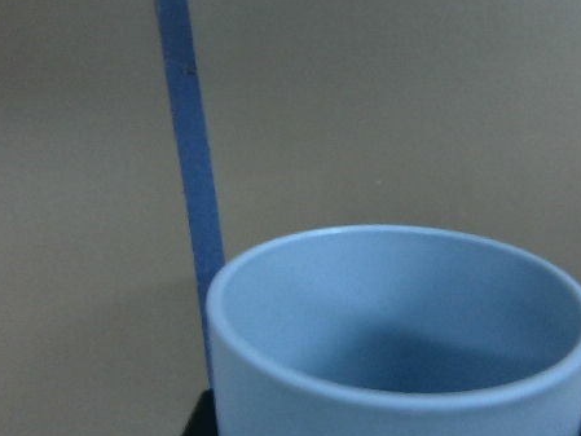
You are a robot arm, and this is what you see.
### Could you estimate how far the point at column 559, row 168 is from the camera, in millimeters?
209 millimeters

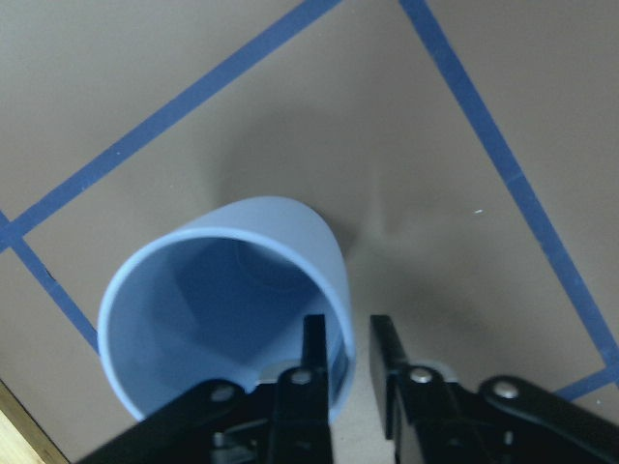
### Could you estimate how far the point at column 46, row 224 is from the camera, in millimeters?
242 millimeters

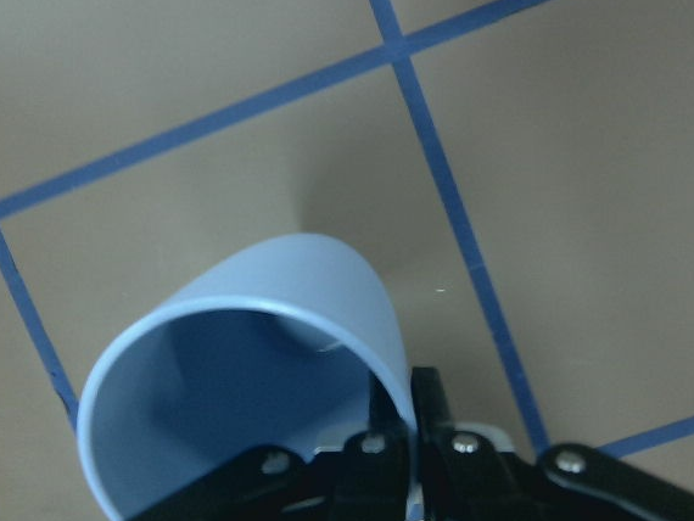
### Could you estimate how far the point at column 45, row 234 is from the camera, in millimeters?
315 millimeters

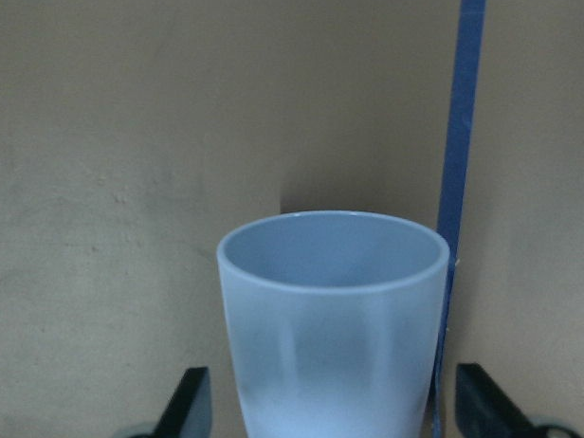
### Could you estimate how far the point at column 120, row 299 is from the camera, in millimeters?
202 millimeters

